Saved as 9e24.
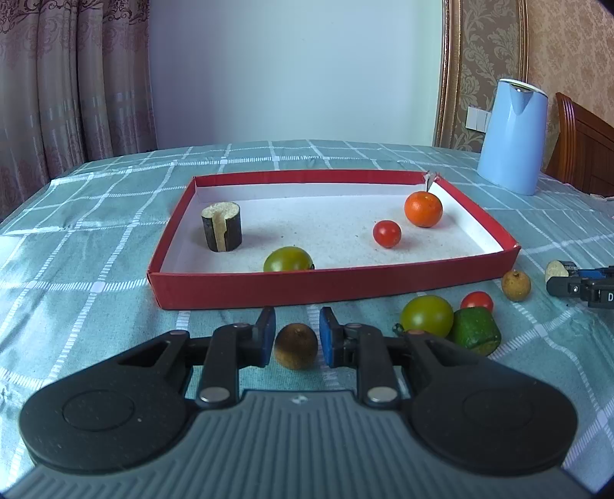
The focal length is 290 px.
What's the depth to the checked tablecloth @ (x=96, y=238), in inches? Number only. 10.1
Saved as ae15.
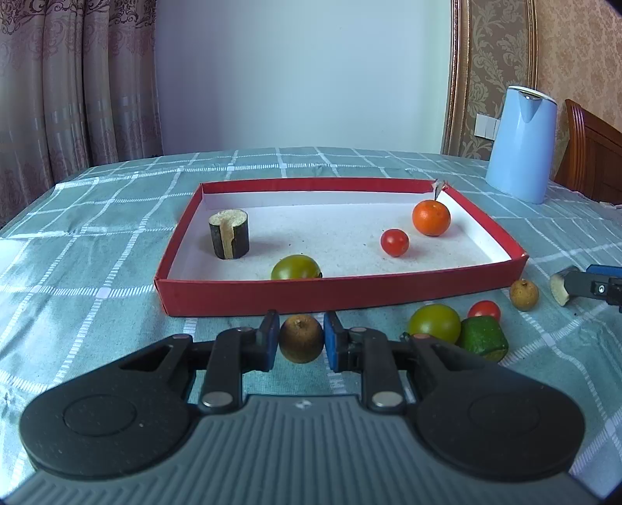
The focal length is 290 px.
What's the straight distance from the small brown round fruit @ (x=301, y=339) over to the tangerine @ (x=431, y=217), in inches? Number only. 8.7
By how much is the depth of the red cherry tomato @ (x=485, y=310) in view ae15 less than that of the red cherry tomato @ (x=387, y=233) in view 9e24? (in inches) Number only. 3.0
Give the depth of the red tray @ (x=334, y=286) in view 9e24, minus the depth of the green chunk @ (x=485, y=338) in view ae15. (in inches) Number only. 1.7
